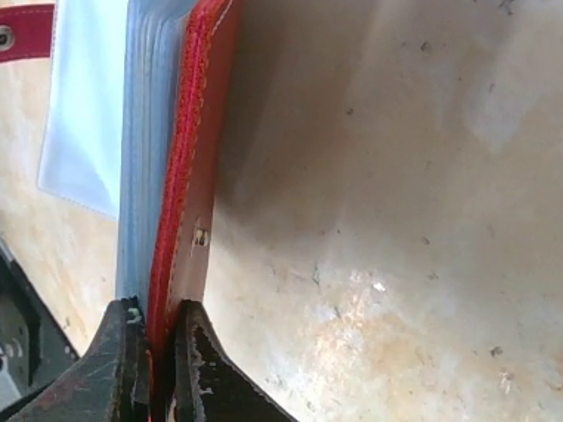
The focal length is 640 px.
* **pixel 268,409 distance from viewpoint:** 8 centimeters
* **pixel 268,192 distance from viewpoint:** 19 centimeters
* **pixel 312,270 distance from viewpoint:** 19 centimeters
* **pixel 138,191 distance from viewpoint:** 12 centimeters
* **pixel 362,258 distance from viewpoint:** 17 centimeters
